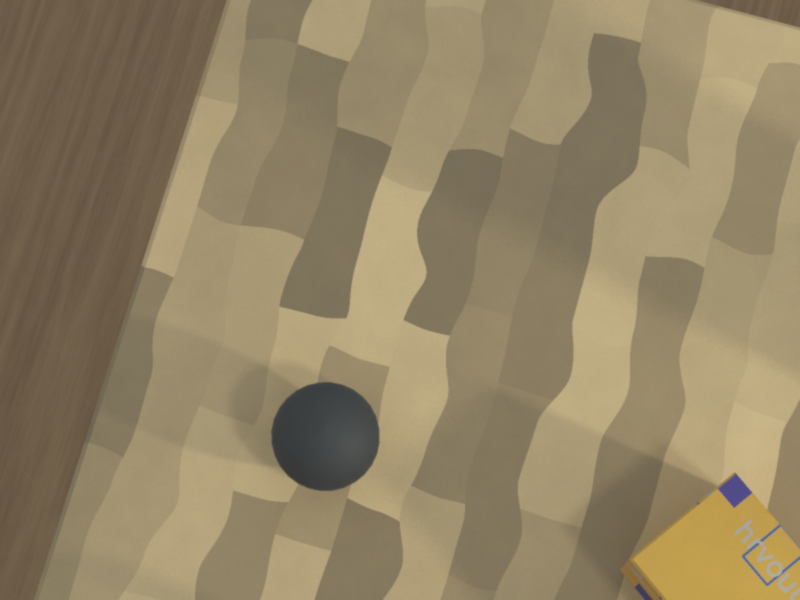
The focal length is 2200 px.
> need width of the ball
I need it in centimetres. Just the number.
4
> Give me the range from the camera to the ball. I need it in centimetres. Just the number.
78
